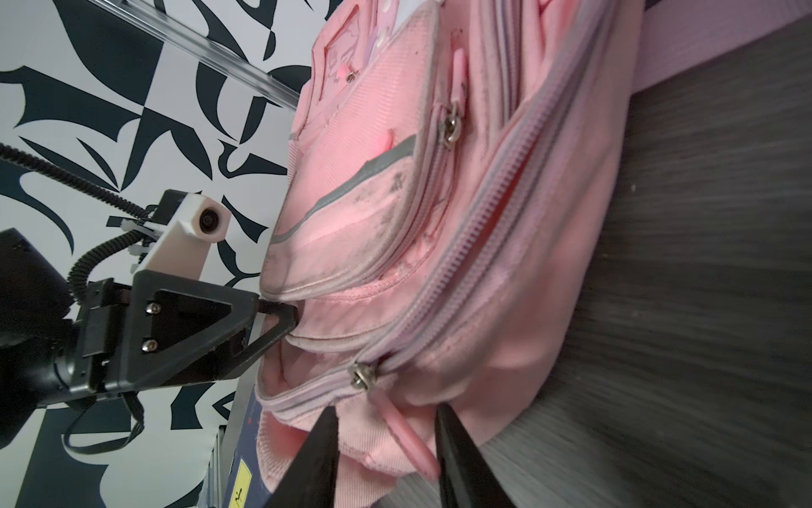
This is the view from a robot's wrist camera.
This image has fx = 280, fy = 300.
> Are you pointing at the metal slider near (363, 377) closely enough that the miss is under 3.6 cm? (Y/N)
Y
